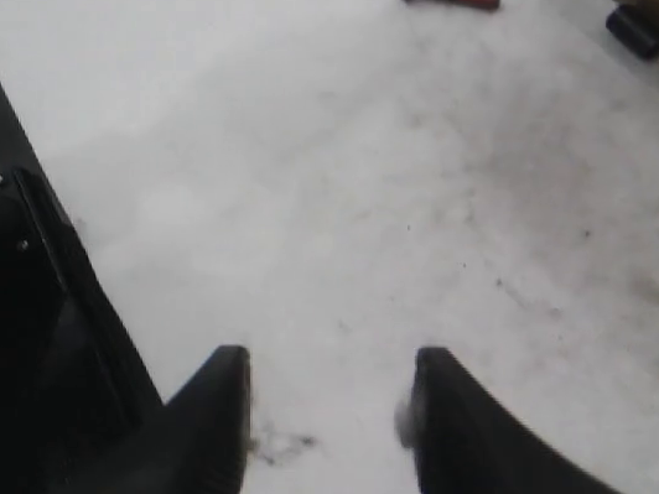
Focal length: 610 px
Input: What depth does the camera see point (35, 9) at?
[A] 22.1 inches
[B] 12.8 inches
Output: A
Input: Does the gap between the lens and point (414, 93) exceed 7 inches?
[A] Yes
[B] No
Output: A
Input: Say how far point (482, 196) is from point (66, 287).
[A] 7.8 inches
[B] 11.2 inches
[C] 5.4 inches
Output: B
